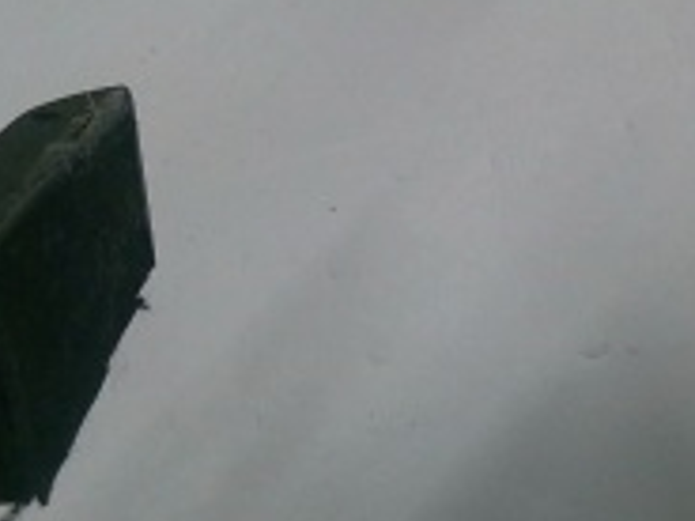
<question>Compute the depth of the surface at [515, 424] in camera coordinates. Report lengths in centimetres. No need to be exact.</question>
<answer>Around 12 centimetres.</answer>
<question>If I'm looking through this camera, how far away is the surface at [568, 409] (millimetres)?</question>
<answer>Around 123 millimetres.</answer>
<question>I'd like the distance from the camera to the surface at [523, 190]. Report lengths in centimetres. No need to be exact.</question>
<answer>Around 15 centimetres.</answer>
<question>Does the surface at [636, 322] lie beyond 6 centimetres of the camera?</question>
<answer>Yes.</answer>
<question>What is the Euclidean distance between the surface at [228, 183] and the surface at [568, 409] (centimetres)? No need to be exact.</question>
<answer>Around 9 centimetres.</answer>
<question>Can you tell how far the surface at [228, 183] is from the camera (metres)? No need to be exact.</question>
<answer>Around 0.18 metres.</answer>
